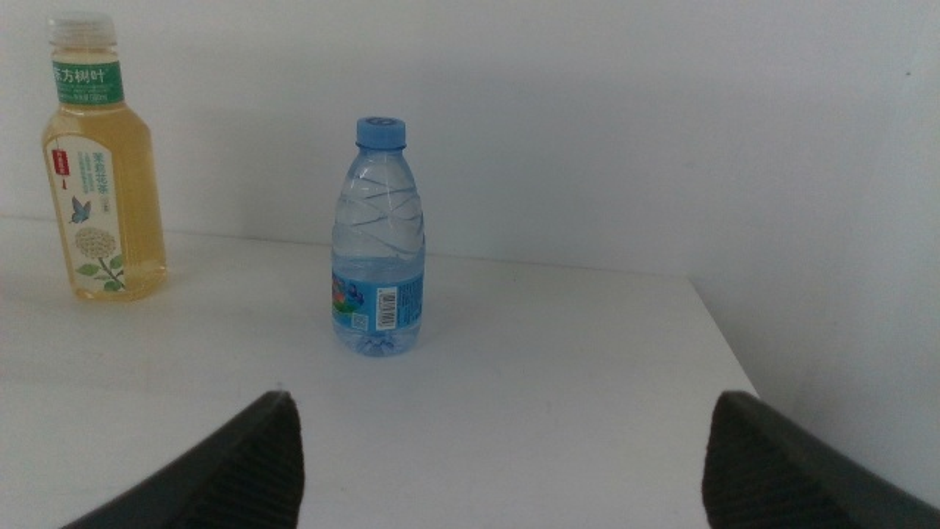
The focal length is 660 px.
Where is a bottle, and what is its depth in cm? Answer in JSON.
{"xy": [96, 137], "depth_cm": 46.0}
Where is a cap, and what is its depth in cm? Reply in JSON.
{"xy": [379, 131], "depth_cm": 42.3}
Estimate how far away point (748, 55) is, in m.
0.572
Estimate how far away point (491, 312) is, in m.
0.559
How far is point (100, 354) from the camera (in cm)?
44.4
